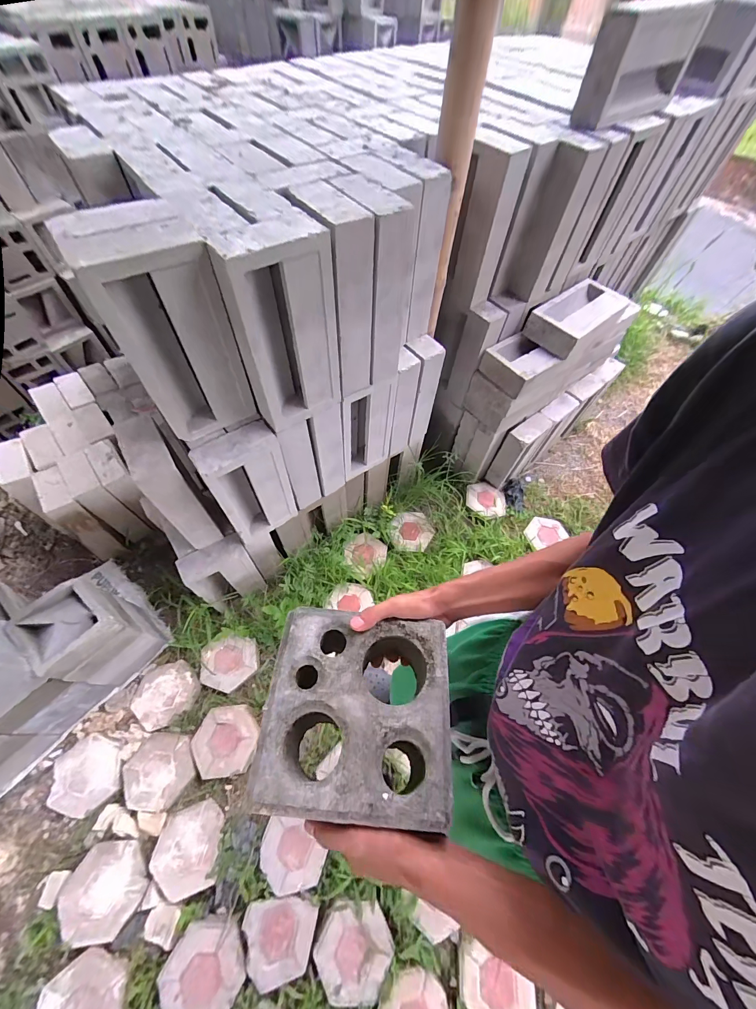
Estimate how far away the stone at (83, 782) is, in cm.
110.6
